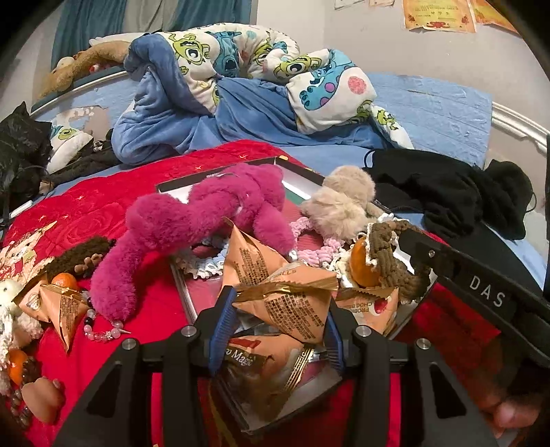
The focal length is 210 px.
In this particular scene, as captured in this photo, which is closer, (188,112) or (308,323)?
(308,323)

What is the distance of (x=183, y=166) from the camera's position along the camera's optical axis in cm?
47.2

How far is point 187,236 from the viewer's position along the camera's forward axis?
0.136 meters

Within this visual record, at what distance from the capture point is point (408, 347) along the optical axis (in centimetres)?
6.6

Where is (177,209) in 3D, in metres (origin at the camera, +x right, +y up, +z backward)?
(-0.066, 0.018, -0.131)

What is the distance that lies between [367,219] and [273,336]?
0.479 feet

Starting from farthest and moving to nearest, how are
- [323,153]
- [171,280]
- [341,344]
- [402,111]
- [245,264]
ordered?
[402,111]
[323,153]
[171,280]
[245,264]
[341,344]

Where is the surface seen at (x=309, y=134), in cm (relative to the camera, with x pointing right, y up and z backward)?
(12.9, 38.3, -73.1)

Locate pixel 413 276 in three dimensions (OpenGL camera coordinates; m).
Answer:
(0.090, -0.027, -0.115)

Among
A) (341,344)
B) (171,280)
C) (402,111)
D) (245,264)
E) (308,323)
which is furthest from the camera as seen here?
(402,111)

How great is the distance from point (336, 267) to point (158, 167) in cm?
51.1

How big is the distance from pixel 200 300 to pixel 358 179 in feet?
0.589

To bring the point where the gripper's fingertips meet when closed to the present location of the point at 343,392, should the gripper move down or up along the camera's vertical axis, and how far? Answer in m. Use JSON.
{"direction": "down", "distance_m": 0.061}

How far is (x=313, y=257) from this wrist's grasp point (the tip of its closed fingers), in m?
0.055

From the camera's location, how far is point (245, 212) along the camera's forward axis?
0.174m

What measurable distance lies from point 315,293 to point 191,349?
0.058 meters

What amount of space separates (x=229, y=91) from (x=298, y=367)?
2.806ft

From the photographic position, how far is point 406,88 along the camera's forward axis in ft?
1.995

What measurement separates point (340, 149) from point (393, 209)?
44.2cm

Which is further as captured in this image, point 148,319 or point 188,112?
point 188,112

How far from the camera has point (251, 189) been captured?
17.9cm

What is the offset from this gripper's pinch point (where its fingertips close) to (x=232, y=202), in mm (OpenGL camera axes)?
(-35, 62, -38)

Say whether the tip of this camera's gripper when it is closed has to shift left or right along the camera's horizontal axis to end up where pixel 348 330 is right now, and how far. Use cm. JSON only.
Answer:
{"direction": "right", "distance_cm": 3.1}

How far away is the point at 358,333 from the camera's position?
0.073 m

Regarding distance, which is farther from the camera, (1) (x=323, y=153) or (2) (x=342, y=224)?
(1) (x=323, y=153)

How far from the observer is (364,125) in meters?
0.744

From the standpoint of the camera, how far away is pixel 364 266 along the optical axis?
135mm
